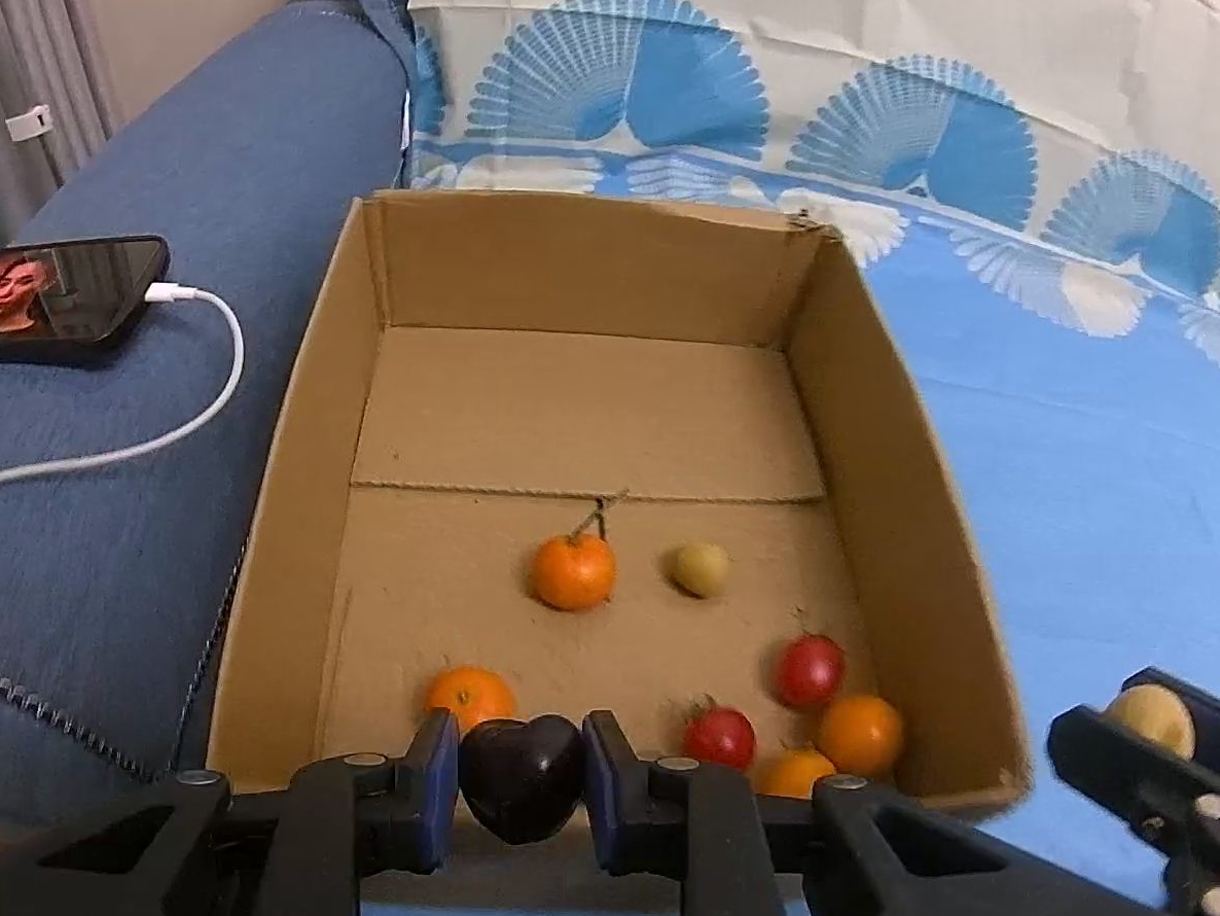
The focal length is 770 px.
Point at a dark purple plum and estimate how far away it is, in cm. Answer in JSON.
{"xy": [523, 777], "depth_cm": 13.4}
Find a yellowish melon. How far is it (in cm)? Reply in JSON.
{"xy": [1148, 723], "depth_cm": 12.1}
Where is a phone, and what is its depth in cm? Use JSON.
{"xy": [22, 301], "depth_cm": 28.5}
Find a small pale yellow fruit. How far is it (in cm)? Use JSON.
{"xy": [697, 568], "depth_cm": 36.9}
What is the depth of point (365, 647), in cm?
35.6
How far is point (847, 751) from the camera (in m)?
0.30
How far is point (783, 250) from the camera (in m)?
0.42
